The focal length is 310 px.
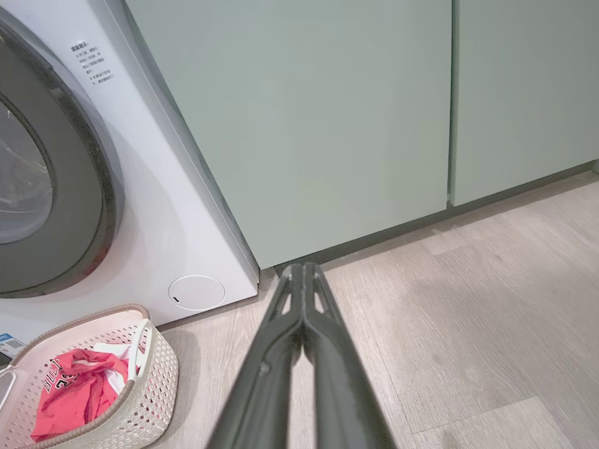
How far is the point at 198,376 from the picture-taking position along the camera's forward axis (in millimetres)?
585

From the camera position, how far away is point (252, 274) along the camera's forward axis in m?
0.668

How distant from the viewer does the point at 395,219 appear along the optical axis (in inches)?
25.09

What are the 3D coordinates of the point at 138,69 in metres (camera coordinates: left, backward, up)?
(0.212, -0.415, 0.204)

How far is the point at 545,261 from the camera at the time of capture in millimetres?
573

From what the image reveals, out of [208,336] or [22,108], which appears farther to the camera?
[208,336]

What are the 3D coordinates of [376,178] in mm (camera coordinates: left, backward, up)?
(-143, -573, 84)

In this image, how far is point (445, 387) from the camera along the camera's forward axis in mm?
445

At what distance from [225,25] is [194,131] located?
14.6 centimetres

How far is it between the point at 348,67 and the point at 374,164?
16.6 cm

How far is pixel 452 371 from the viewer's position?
0.460 metres

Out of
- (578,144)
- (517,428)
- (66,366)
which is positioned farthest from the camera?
(578,144)

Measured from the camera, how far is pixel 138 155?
46.3 cm

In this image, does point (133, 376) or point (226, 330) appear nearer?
point (133, 376)

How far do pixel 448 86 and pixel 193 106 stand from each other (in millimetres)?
398

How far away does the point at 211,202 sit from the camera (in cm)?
54.0

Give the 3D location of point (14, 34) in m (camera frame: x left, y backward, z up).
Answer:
(0.314, -0.334, 0.210)

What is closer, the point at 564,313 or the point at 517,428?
the point at 517,428

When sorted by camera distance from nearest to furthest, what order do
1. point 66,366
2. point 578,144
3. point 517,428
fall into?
point 517,428, point 66,366, point 578,144

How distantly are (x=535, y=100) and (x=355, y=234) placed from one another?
1.304ft

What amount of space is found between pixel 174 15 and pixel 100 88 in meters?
0.133

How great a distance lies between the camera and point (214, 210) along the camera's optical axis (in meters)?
0.549

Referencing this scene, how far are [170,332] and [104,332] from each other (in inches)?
5.62
